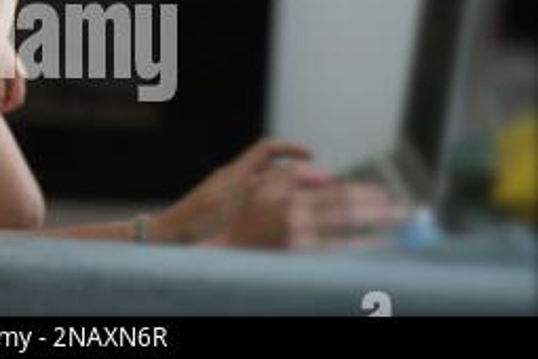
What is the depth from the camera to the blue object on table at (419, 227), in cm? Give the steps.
Edge pixels: (393, 234), (444, 234)
True size across the view ~ 4.8 cm
Apparent size = 444 - 393 = 51 px
Focal length ~ 2800 px
Distance from the camera = focal length * true size / apparent size = 2800 * 4.8 / 51 = 263.5 cm
